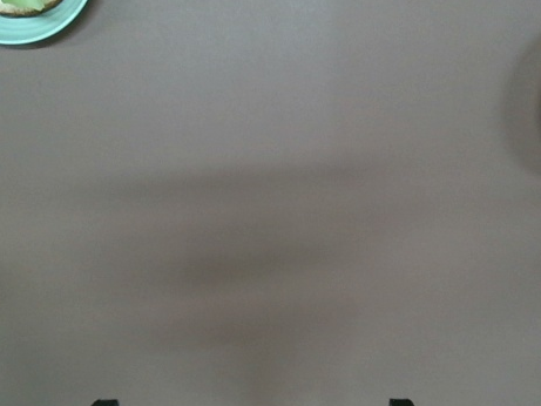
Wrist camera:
Q: Could you check which is nearer to the camera, point [228, 313] or point [122, 87]?
A: point [122, 87]
Q: Between point [146, 283] and point [278, 92], how far is it? Give it in inches.
A: 11.4 inches
Q: Which is at a greater distance from the camera, point [72, 178] or point [283, 360]?
A: point [283, 360]
Q: I want to know how far point [160, 101] is from the camera. Give it in inches.
A: 20.7 inches
Q: I'd like to know the distance between point [72, 178] and point [228, 313]. Give it in inches.
A: 10.0 inches
